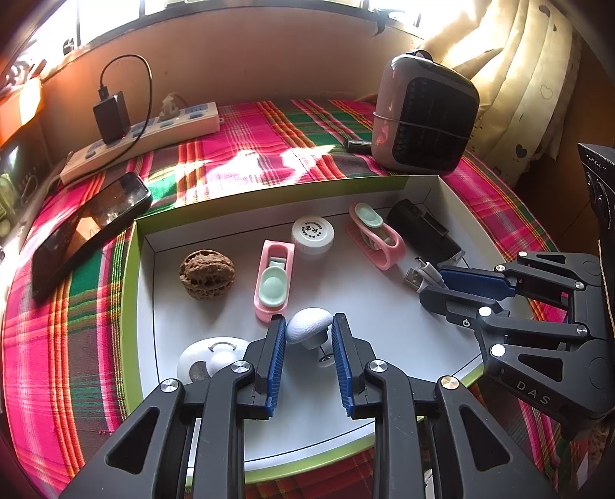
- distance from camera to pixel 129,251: 4.2 inches
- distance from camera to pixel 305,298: 5.5 inches
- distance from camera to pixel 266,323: 5.1 inches
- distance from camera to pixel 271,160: 8.8 inches
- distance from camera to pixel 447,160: 8.5 inches
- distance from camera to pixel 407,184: 6.9 inches
